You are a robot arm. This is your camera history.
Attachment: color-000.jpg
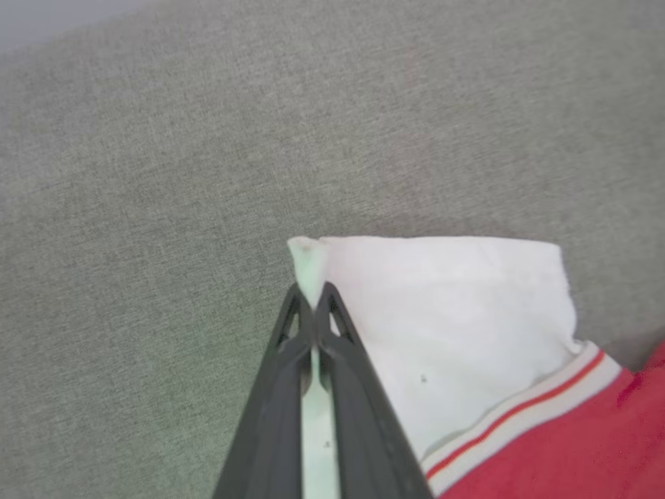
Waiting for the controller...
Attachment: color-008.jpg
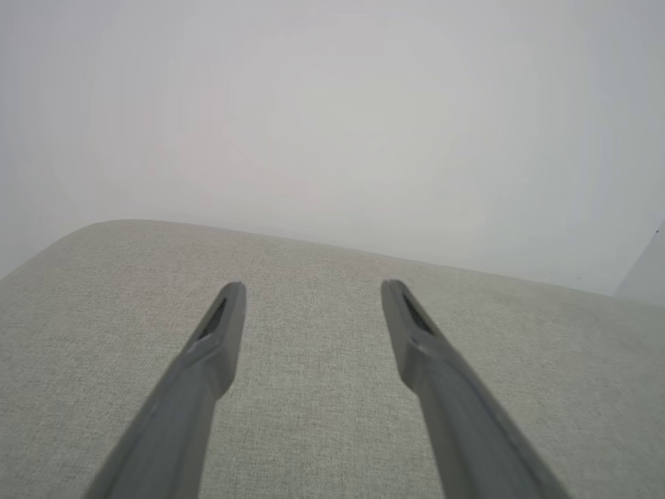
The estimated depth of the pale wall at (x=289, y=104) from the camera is 21 inches.
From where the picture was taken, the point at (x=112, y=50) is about 18 inches away.
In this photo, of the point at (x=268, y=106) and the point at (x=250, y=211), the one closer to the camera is the point at (x=268, y=106).
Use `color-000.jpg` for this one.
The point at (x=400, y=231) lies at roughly 6 inches from the camera.
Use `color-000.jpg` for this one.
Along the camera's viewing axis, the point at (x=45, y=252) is 6 inches out.
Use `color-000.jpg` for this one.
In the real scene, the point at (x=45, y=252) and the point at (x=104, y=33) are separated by 4 inches, point to point.
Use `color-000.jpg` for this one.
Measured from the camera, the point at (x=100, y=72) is 6 inches away.
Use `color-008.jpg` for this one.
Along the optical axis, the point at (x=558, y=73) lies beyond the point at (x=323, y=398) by 12 inches.
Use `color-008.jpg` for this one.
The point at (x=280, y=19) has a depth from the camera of 18 inches.
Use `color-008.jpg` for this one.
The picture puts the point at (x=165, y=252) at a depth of 15 inches.
